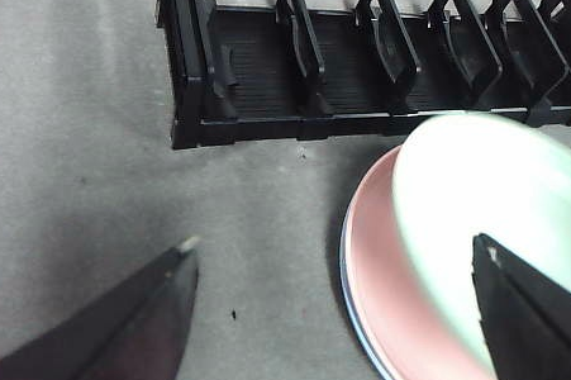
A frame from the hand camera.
<question>Where does the black rack near (404, 60) sit, left or right, with respect to the gripper?
Options: right | left</question>
<answer>right</answer>
<question>Forward gap along the gripper's pointing direction between gripper tips and the black rack near (404, 60)?
Options: 15.8 centimetres | 28.9 centimetres</question>
<answer>28.9 centimetres</answer>
